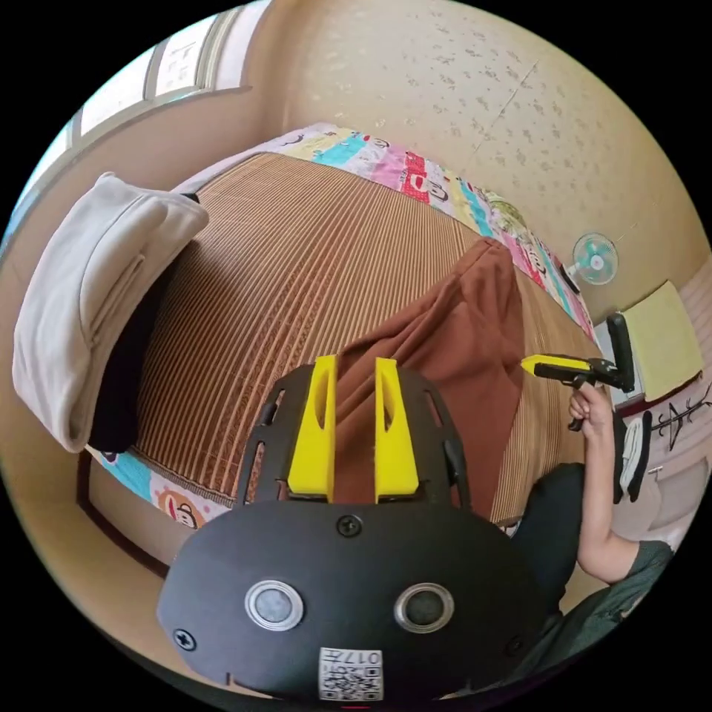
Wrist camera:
Query: Compute the depth of the spot at pixel [447, 205] in camera coordinates. (Unit: mm) A rough figure will do.
Result: 611 millimetres
Query: Verify: the spot at pixel [397, 188] has smaller depth from the camera than the spot at pixel [251, 229]. Answer yes or no.
Result: no
Query: How far from the camera would you say the spot at pixel [201, 470] is (mm)? A rough figure will do.
Result: 174 millimetres
Query: What distance is the spot at pixel [246, 343] from the camera at (mm)? A rough figure will do.
Result: 242 millimetres
Query: the depth at the spot at pixel [291, 323] (mm)? A rough figure will do.
Result: 270 millimetres
Query: How far off is the spot at pixel [471, 262] from whoever took this picture (mm)? A rough figure will do.
Result: 401 millimetres
